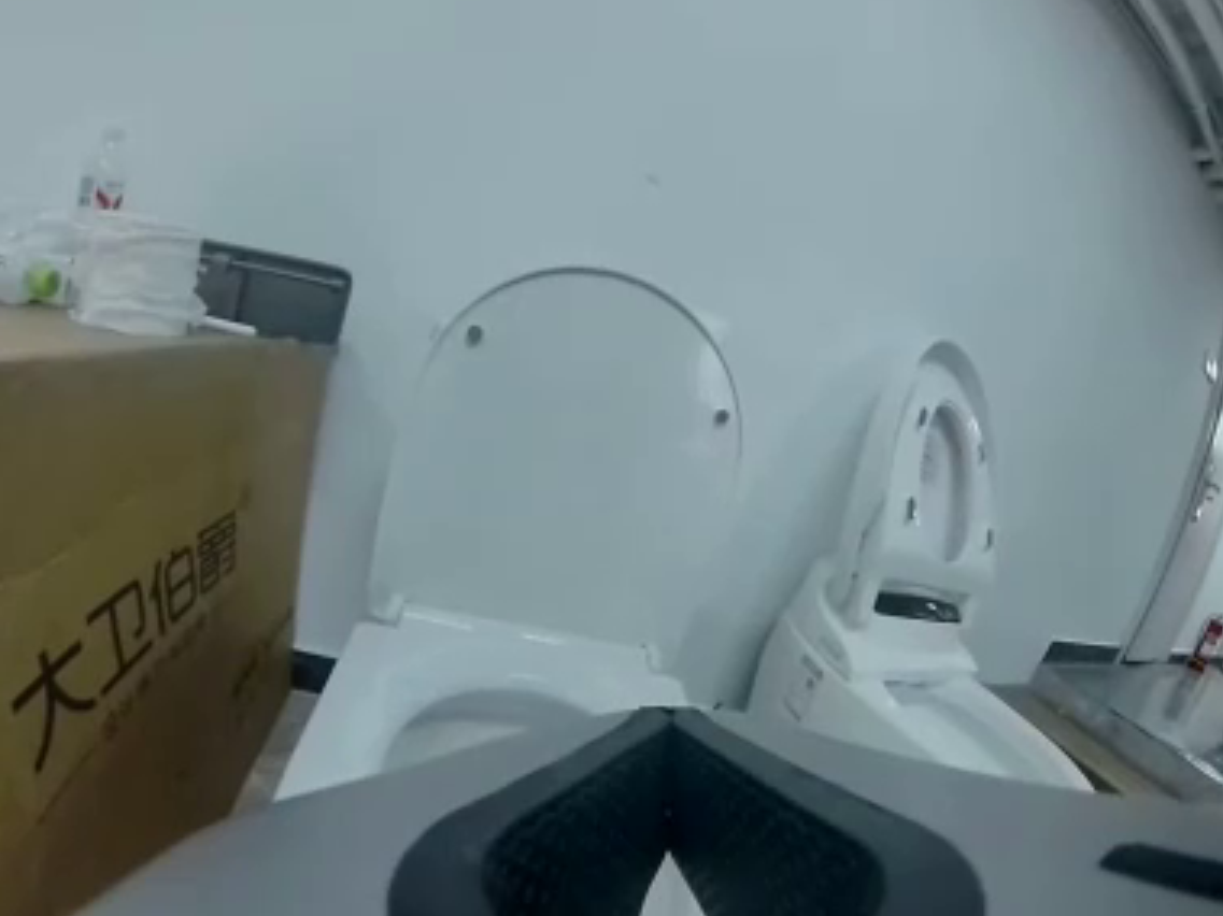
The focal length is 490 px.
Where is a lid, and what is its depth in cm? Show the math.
Position in the image: (566, 466)
Edge pixels: (538, 628), (592, 271)
Span in pixels = √((592 - 538)² + (628 - 271)²) = 361 px
Physical span ≈ 39.6 cm
Depth = focal length · physical span / span in pixels = 490 · 39.6 / 361 = 53.8 cm
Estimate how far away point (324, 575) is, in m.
0.742
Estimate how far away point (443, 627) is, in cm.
47.6
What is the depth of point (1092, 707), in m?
1.297
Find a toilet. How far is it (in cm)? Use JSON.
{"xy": [866, 662], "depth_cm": 73.3}
